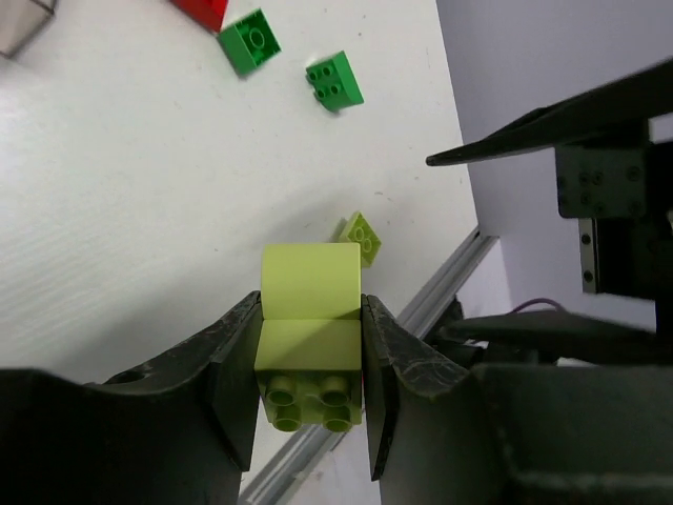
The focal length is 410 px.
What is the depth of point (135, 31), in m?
0.251
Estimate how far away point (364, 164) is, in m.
0.427
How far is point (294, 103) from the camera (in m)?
0.352
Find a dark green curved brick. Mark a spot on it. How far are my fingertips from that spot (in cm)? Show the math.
Where the fingertips would meet: at (313, 303), depth ≈ 14.9 cm
Dark green curved brick: at (248, 42), depth ≈ 29.1 cm
Forward = object depth - fingertip depth = 29.1 - 14.9 = 14.2 cm
Right of the fingertips ≈ -5.1 cm
Down from the fingertips ≈ -16.8 cm
Total distance = √(forward² + right² + down²) = √(14.2² + (-5.1)² + (-16.8)²) = 22.6 cm
